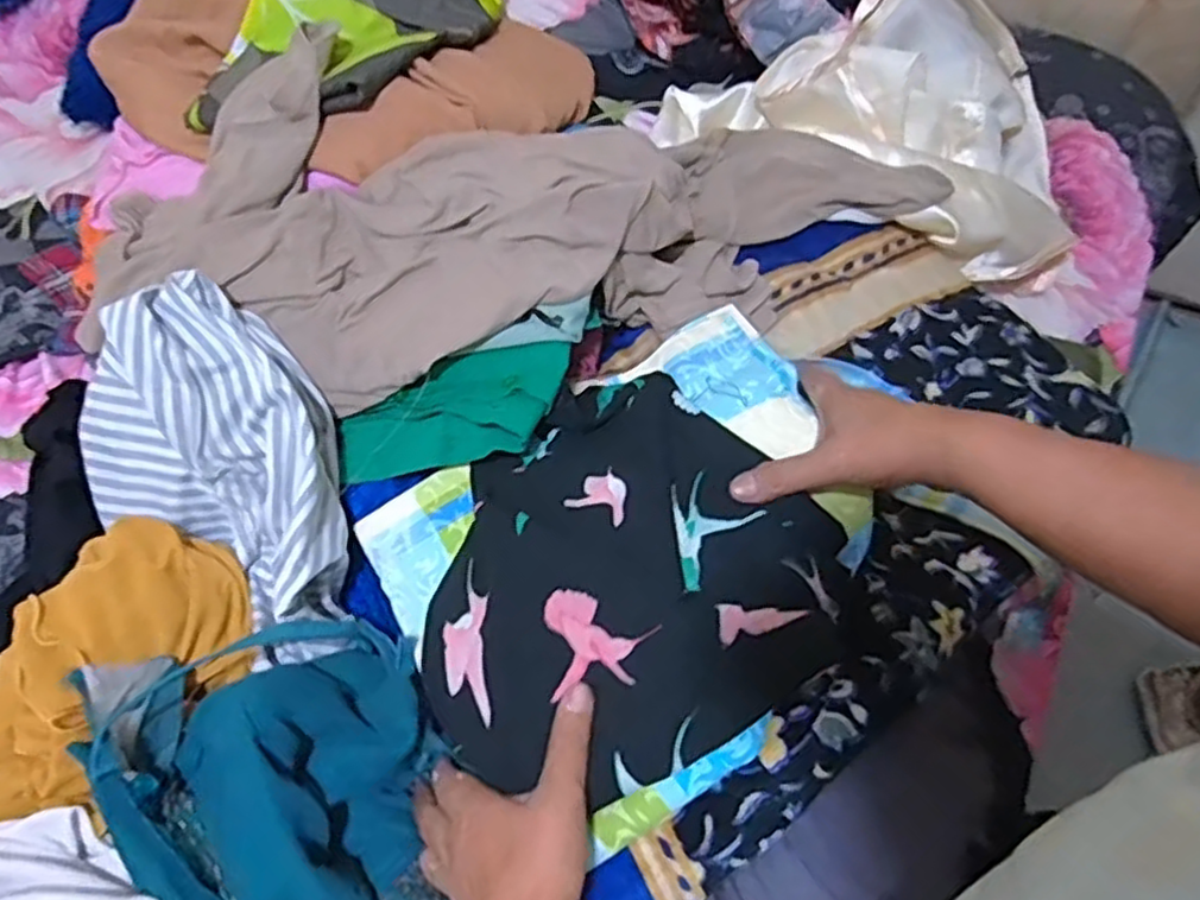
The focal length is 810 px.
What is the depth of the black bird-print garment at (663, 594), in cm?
47.4
